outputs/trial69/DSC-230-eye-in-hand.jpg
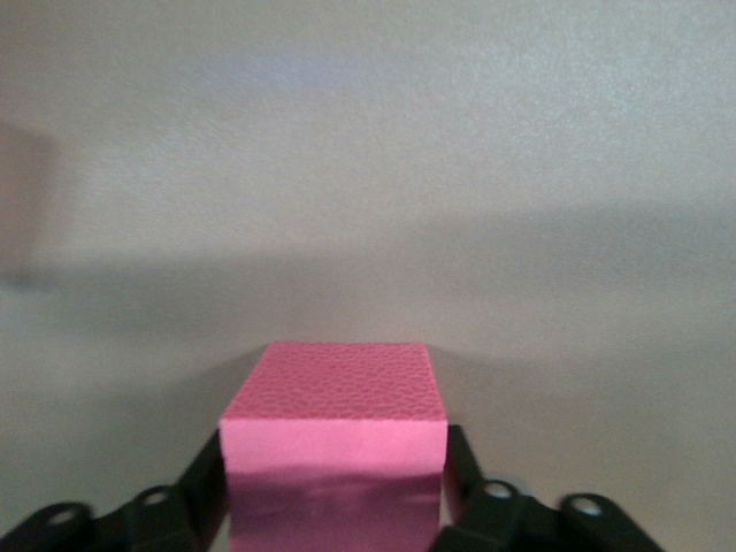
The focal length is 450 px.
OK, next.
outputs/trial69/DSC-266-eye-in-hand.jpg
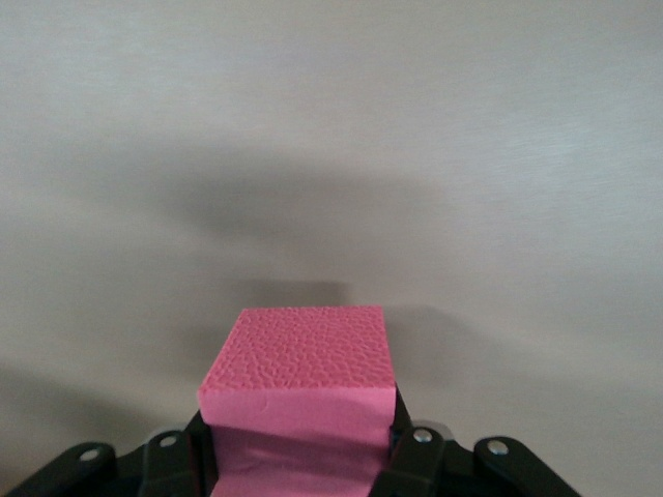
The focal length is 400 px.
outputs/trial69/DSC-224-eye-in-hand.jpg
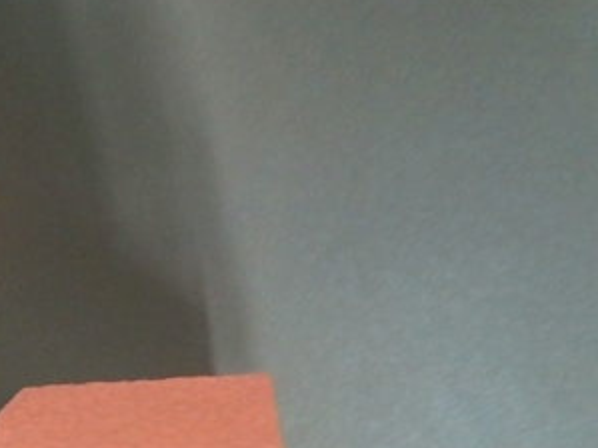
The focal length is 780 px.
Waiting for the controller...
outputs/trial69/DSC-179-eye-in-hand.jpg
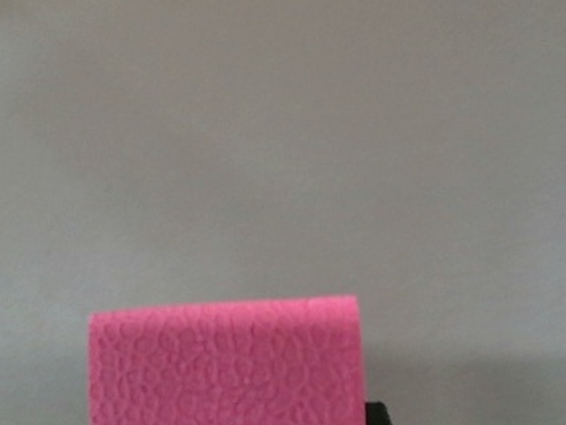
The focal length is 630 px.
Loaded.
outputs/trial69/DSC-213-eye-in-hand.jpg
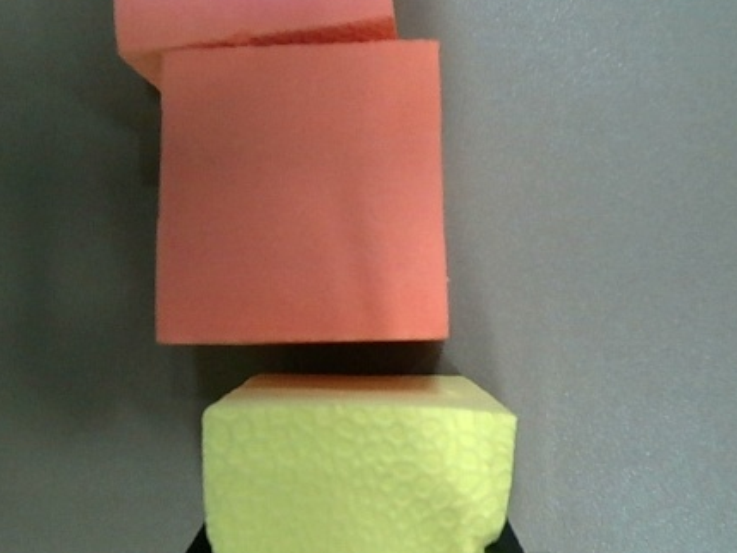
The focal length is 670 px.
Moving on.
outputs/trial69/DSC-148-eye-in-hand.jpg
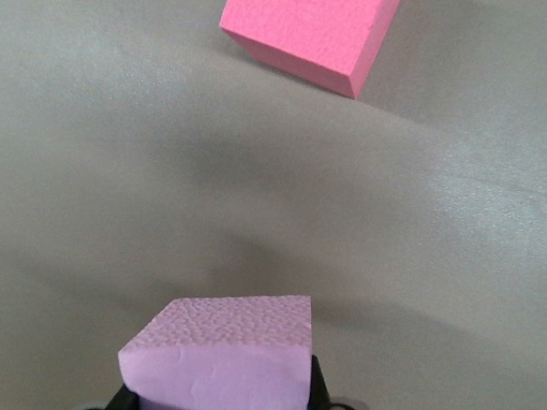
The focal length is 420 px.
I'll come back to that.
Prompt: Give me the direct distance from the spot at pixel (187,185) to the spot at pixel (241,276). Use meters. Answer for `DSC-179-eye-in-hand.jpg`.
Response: 0.061

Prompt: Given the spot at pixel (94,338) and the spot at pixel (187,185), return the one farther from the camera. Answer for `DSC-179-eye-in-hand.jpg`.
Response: spot at pixel (187,185)

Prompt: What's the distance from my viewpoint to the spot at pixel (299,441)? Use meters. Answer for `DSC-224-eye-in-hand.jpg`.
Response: 0.227

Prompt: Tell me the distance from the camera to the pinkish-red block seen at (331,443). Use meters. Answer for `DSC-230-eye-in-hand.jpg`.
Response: 0.117

